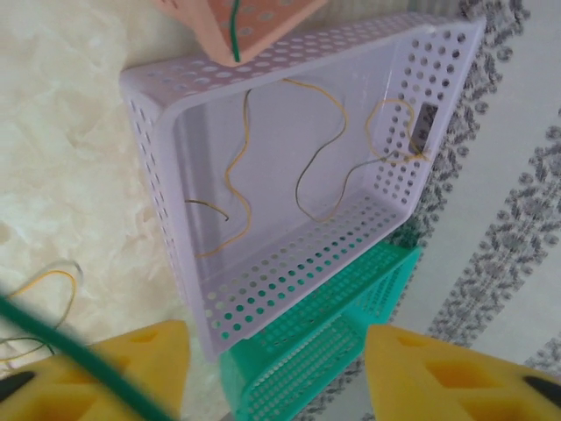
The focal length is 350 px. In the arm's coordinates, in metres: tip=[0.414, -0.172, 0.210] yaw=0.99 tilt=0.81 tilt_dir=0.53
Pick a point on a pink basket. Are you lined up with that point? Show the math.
Pink basket: at (263, 26)
Where the gripper would land if it went straight down: (48, 99)
Gap right in the image ~ 0.094 m
Gap up in the image ~ 0.035 m
Image right, in the arm's axes = (cos(yaw), sin(yaw)) = (cos(0.99), sin(0.99)) = (0.549, 0.836)
Image up, in the arm's axes = (-sin(yaw), cos(yaw)) = (-0.836, 0.549)
Move = gap right * image right + gap up * image up = 0.094 * (0.549, 0.836) + 0.035 * (-0.836, 0.549) = (0.022, 0.098) m
Goal = tip + move = (0.414, -0.172) + (0.022, 0.098) = (0.436, -0.074) m
Distance to move = sqrt(0.022**2 + 0.098**2) = 0.100 m
Lined up (within 0.02 m)? 0.100 >= 0.02, so no
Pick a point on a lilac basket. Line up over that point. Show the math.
Lilac basket: at (166, 149)
Where the gripper would land if it went straight down: (48, 99)
Gap right in the image ~ 0.027 m
Gap up in the image ~ -0.005 m
Image right, in the arm's axes = (cos(yaw), sin(yaw)) = (cos(0.99), sin(0.99)) = (0.549, 0.836)
Image up, in the arm's axes = (-sin(yaw), cos(yaw)) = (-0.836, 0.549)
Move = gap right * image right + gap up * image up = 0.027 * (0.549, 0.836) + (-0.005) * (-0.836, 0.549) = (0.019, 0.020) m
Goal = tip + move = (0.414, -0.172) + (0.019, 0.020) = (0.433, -0.152) m
Distance to move = sqrt(0.019**2 + 0.020**2) = 0.028 m
Lined up to begin with (within 0.02 m)? 0.028 >= 0.02, so no
